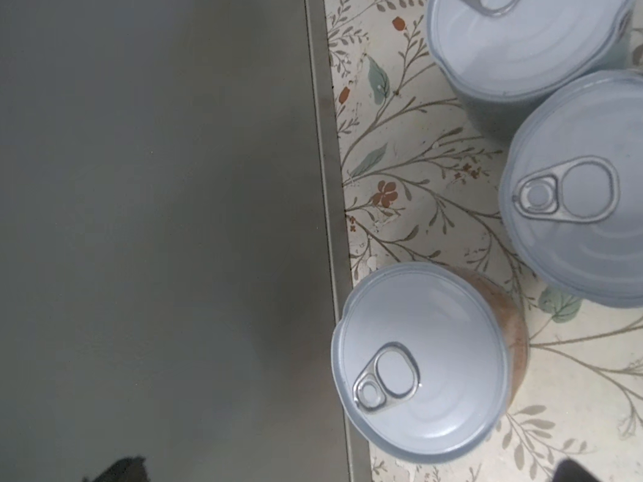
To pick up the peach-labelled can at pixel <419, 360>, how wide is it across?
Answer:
74 millimeters
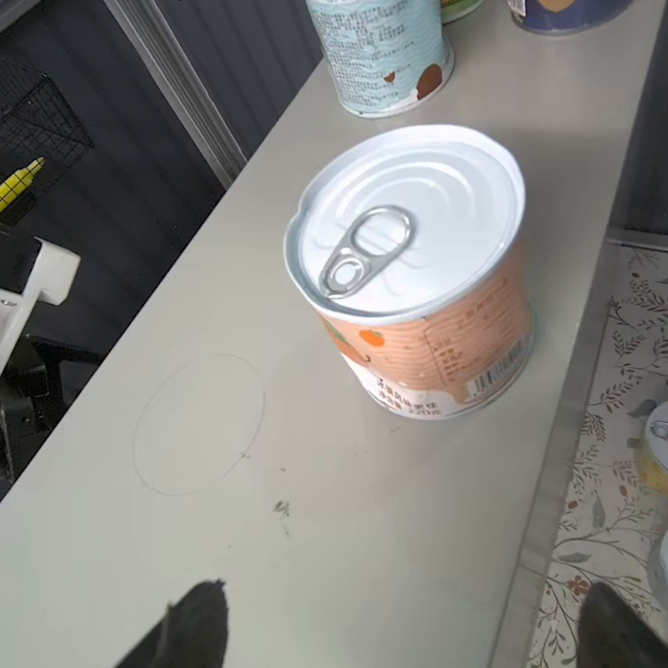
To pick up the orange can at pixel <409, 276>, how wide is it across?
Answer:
66 millimeters
